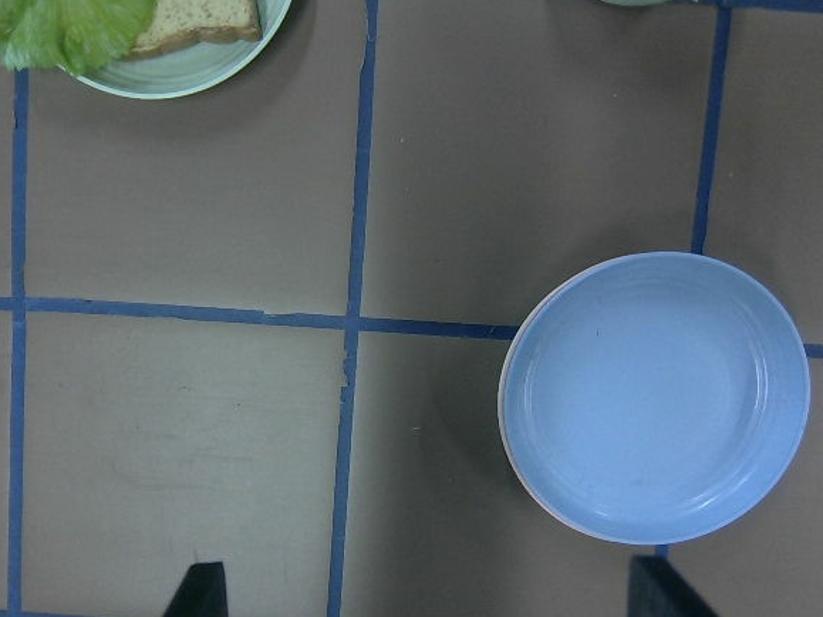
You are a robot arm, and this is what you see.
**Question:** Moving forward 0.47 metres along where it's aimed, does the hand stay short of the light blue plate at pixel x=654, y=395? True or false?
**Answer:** false

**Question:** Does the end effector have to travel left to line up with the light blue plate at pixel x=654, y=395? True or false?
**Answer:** false

